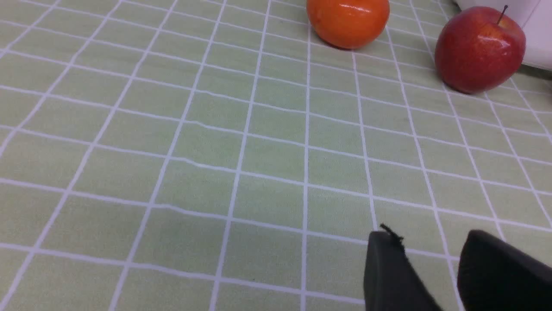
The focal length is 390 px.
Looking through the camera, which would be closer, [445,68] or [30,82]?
[30,82]

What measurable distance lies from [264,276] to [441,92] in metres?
0.280

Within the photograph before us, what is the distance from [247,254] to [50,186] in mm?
118

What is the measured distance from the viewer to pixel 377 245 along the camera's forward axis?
10.4 centimetres

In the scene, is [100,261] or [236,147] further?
[236,147]

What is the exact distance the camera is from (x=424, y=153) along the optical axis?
12.53 inches

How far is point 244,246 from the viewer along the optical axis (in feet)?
0.728

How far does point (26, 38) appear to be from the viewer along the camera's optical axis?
0.310 metres

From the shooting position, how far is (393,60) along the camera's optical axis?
16.34 inches

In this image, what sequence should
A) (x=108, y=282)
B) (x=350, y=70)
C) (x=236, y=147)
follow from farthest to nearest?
(x=350, y=70) > (x=236, y=147) > (x=108, y=282)

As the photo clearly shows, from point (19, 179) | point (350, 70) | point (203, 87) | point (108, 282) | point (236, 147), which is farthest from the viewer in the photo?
point (350, 70)

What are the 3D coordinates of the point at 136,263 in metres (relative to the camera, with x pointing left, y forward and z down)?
(0.073, 0.201, 0.053)

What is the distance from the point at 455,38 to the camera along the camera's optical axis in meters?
0.367

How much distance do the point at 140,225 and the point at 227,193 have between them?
0.055 meters

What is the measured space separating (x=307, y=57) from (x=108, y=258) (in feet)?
0.860

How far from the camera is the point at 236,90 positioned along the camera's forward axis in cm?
32.1

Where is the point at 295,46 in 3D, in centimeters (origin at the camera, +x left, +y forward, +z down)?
(-1.7, 39.0, -11.4)

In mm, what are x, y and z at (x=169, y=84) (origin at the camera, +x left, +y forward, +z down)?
(86, 308, -60)

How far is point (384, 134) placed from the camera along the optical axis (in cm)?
32.5

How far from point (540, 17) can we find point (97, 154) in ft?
1.410

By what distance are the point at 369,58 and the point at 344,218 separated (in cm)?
21.7

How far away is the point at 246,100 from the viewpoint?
1.032ft

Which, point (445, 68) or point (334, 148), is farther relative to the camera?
point (445, 68)
